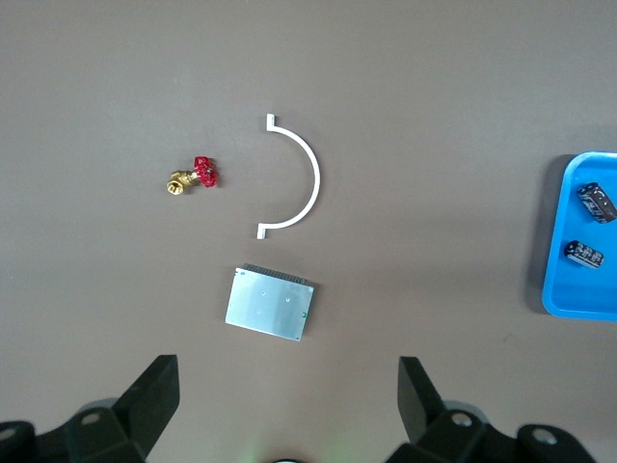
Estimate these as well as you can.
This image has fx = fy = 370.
<question>Quick one: depth of the spot at pixel 33,338 (centimeters)? Digits only.</question>
<answer>68.7</answer>
<question>What depth does the camera see the spot at pixel 377,231 at (centimeters)? Digits only.</question>
<answer>62.2</answer>
<question>How far off is the spot at pixel 172,130 from whoever took this picture (centimeters)? Digits only.</question>
<answer>60.9</answer>
<question>Depth estimate for the spot at pixel 389,264, please. In centimeters, please. Digits only.</question>
<answer>63.1</answer>
<question>Calculate the distance from the spot at pixel 33,338 to the spot at pixel 377,231. In centimeters, please. Digits only.</question>
<answer>65.9</answer>
<question>Depth to the spot at pixel 284,105, please. In centimeters, please. Digits only.</question>
<answer>59.3</answer>
<question>Guess how far the spot at pixel 435,253 is from the lens. In centimeters, please. Digits only.</question>
<answer>62.4</answer>
